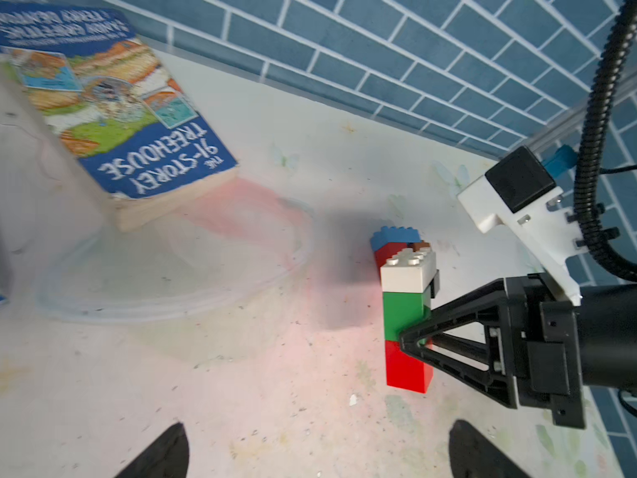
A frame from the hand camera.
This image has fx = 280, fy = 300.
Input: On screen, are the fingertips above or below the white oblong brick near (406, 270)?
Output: below
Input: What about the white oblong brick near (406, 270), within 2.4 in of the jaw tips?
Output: no
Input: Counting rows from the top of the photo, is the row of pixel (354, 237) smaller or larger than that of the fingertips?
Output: smaller
